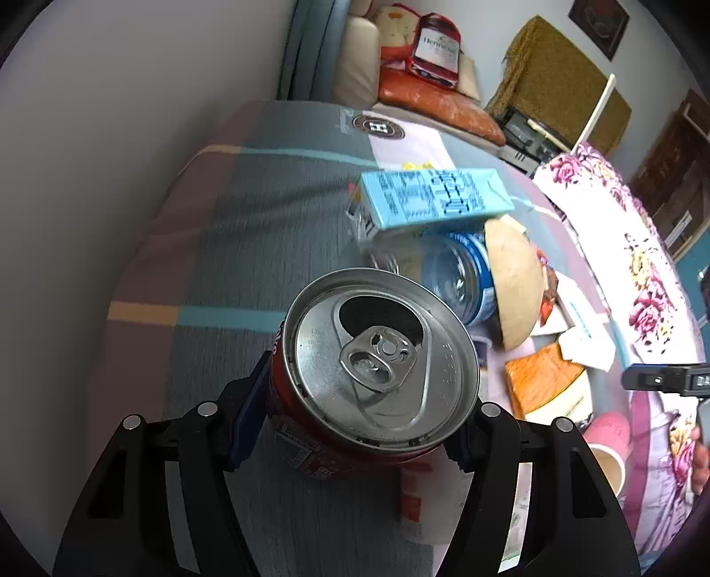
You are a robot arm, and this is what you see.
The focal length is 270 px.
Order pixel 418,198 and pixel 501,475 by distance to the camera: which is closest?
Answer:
pixel 501,475
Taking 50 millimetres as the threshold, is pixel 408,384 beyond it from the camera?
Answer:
yes
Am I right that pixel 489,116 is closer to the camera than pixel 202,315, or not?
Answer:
no
